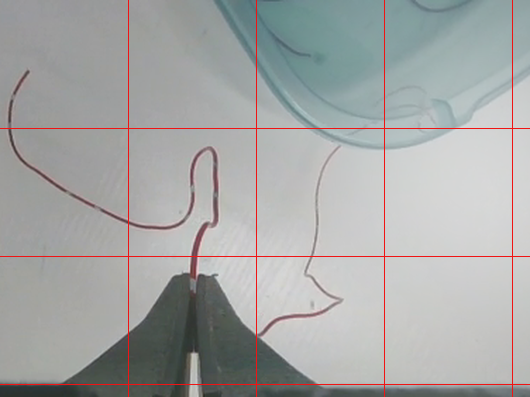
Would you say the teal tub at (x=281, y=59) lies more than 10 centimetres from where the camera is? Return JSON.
{"estimate": true}
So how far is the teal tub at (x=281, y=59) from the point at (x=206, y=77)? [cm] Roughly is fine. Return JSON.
{"estimate_cm": 8}
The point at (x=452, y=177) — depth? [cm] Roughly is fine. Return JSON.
{"estimate_cm": 41}
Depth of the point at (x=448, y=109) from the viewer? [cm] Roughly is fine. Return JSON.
{"estimate_cm": 32}
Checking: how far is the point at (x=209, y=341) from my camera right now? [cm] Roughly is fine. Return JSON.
{"estimate_cm": 9}
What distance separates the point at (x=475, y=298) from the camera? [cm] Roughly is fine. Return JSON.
{"estimate_cm": 43}
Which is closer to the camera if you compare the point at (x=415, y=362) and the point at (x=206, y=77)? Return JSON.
{"estimate": "point at (x=206, y=77)"}
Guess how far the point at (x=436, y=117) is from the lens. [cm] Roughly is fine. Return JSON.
{"estimate_cm": 31}
